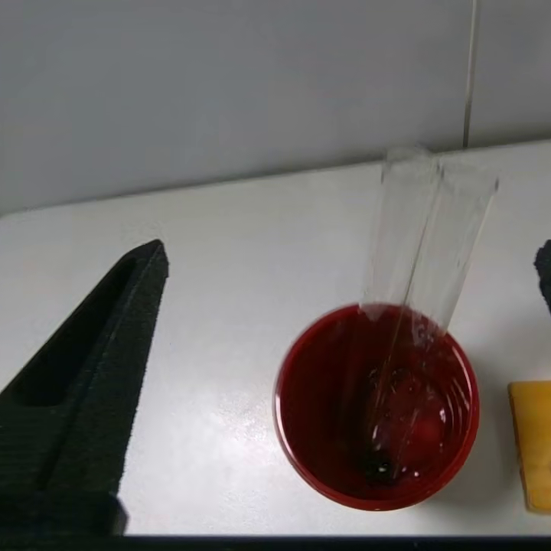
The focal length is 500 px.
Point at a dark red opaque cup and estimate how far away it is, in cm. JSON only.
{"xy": [325, 387], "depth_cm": 24.8}
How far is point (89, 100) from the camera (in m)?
0.298
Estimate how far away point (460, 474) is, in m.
0.261
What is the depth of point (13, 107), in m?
0.302
